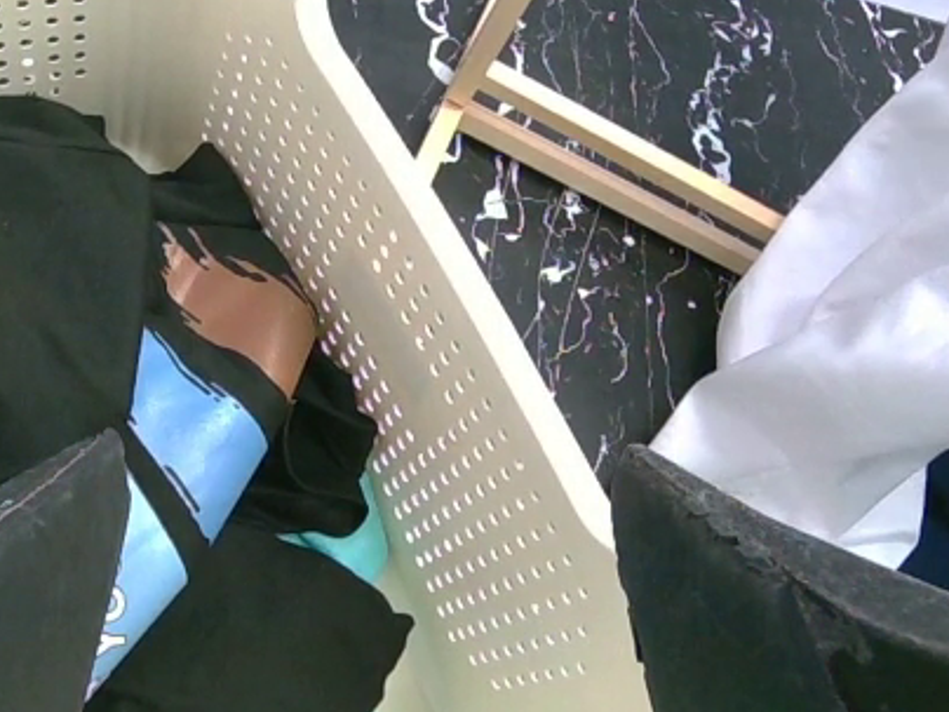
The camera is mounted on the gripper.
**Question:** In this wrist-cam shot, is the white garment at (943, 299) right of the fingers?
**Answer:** Yes.

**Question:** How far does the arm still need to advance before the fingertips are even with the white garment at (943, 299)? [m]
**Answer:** 0.137m.

